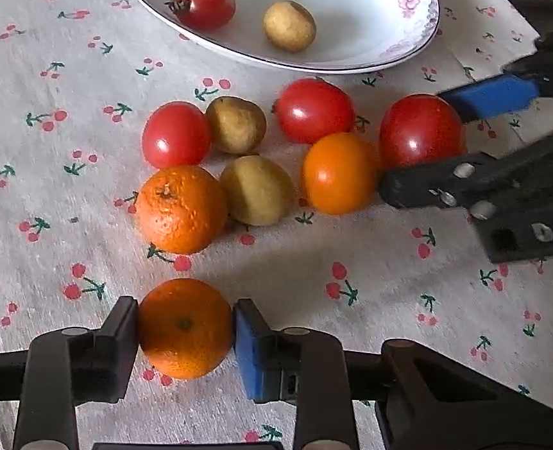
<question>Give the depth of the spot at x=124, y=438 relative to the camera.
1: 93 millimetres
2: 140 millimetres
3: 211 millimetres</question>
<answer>2</answer>
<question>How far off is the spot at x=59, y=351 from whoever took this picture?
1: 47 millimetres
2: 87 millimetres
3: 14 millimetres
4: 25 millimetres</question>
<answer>2</answer>
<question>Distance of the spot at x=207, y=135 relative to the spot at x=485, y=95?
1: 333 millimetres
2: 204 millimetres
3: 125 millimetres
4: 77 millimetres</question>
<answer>3</answer>
